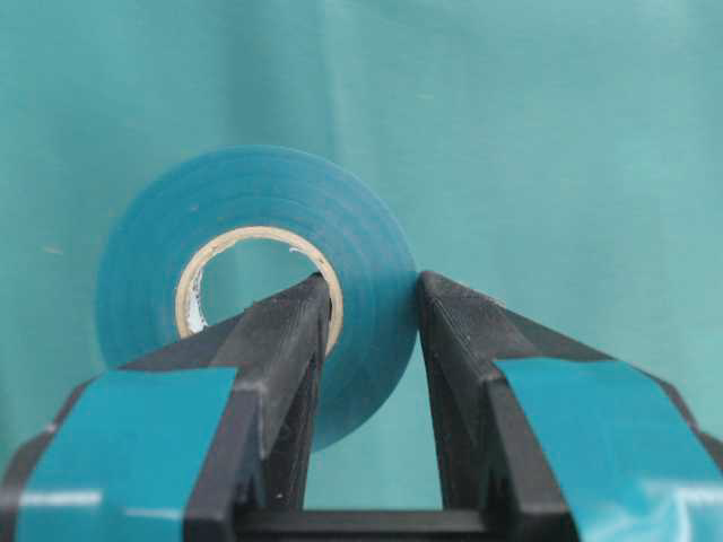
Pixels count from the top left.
How far away does pixel (33, 156) sit from the point where this was shot?
1. 23.4 centimeters 2. 37.1 centimeters
1
What's the as-the-crow-flies distance from the teal-green roll at (254, 277) to pixel (369, 436)?
1. 6.7 centimeters 2. 4.0 centimeters
1
what depth is the teal-green roll at (254, 277) at
1. 23.1 centimeters 2. 96.1 centimeters 3. 59.8 centimeters 4. 37.2 centimeters
1
the depth at pixel (369, 436)?
1. 24.5 centimeters 2. 48.6 centimeters 3. 34.5 centimeters 4. 68.5 centimeters
1
